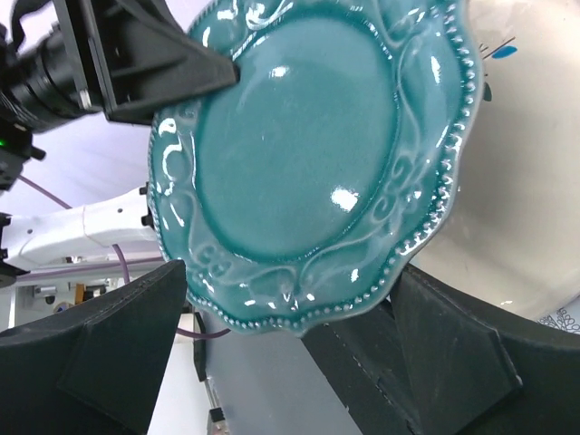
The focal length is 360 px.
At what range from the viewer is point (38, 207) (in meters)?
0.705

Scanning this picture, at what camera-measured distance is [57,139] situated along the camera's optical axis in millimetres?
666

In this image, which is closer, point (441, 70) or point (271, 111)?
point (441, 70)

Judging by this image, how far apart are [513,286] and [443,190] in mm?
111

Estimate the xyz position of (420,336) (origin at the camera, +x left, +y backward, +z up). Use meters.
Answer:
(-0.041, -0.112, -0.036)

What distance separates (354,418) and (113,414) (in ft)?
0.953

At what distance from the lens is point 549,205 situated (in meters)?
0.176

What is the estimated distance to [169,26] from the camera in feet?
0.698

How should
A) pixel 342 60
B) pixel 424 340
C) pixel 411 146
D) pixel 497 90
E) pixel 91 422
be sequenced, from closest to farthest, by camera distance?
pixel 91 422 < pixel 424 340 < pixel 411 146 < pixel 342 60 < pixel 497 90

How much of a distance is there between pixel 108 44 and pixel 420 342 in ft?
0.773

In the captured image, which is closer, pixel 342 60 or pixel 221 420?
pixel 342 60

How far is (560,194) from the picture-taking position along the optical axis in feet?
0.562

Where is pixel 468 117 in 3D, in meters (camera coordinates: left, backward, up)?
(-0.060, -0.118, 0.035)

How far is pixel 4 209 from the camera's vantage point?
685mm

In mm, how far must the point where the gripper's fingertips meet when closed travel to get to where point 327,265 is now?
17

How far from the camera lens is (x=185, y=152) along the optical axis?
0.230 meters

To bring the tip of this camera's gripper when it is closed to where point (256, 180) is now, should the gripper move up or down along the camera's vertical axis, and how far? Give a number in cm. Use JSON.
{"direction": "up", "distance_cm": 4.2}

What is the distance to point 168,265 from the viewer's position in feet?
0.439

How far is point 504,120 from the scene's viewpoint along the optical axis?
18.9 centimetres

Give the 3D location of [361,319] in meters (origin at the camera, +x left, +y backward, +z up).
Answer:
(-0.063, -0.317, -0.087)

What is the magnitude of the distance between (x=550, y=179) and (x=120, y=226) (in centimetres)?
44.8

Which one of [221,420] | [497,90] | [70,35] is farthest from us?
[221,420]

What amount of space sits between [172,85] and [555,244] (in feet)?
0.750

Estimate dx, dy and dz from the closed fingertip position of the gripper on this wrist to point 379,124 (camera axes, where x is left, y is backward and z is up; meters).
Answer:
(-0.040, -0.004, 0.061)

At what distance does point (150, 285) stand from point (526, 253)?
0.185 meters

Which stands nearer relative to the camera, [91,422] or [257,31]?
[91,422]

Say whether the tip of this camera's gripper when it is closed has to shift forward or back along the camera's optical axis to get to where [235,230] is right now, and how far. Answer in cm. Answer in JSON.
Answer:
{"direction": "forward", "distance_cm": 5.7}
